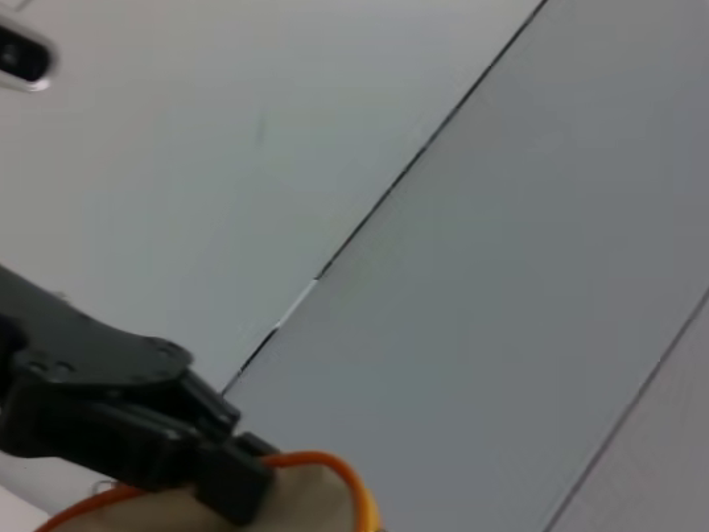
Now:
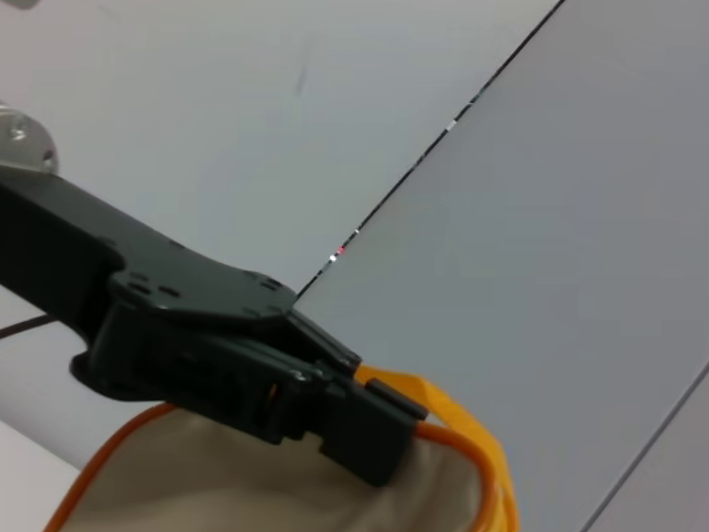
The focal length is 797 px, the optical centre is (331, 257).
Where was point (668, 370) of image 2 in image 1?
[599, 404]
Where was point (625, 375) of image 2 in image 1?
[560, 410]
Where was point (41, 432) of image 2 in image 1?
[10, 486]
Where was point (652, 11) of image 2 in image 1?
[581, 65]
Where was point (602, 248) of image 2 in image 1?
[538, 290]
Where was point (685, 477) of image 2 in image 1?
[616, 506]
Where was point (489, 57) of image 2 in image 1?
[434, 111]
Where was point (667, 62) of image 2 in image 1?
[594, 113]
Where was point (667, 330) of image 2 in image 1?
[597, 366]
